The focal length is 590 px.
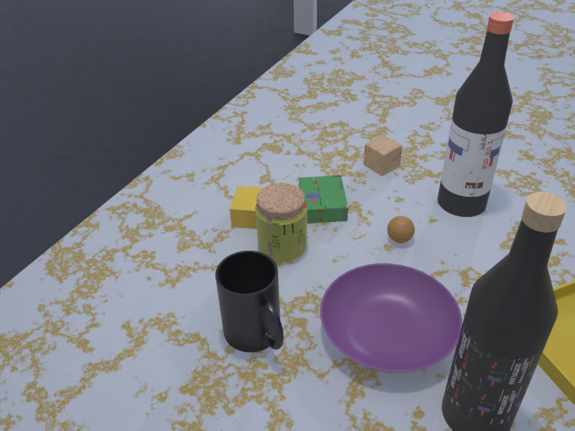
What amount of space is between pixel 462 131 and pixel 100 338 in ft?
1.837

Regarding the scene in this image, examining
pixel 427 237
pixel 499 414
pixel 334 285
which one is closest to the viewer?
pixel 499 414

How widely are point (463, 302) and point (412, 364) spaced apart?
137 mm

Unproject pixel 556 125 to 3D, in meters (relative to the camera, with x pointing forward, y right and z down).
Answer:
(1.107, 0.502, -0.168)

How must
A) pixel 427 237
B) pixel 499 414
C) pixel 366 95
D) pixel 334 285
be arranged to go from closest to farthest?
1. pixel 499 414
2. pixel 334 285
3. pixel 427 237
4. pixel 366 95

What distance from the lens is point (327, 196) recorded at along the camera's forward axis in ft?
3.007

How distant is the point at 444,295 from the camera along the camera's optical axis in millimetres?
757

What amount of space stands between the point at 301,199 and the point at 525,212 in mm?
374

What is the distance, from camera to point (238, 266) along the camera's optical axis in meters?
0.730

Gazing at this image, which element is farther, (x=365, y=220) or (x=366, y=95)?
(x=366, y=95)

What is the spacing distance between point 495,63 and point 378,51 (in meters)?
0.619

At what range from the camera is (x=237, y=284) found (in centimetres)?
74.7

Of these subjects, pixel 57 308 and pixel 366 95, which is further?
pixel 366 95

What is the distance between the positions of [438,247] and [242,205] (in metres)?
0.295

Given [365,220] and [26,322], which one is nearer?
[26,322]

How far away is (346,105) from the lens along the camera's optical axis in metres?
1.181

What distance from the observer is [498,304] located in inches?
20.30

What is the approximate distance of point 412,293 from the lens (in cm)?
78.2

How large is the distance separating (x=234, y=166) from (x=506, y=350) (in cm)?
61.3

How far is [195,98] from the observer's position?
8.047ft

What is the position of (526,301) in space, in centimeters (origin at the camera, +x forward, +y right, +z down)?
(50.4, 20.3, 7.3)

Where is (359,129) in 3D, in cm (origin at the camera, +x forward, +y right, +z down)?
(111.2, 13.5, -16.1)

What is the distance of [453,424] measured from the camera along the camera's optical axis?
2.097 feet
